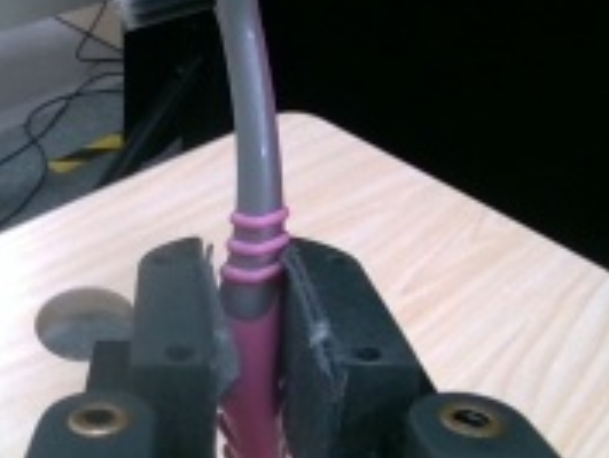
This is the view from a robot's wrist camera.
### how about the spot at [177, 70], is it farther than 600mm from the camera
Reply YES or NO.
YES

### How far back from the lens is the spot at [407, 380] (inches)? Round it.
3in

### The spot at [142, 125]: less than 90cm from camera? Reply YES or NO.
NO

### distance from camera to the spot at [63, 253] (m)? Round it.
0.38m

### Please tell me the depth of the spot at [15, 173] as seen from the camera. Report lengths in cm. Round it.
160cm

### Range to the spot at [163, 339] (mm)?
81mm

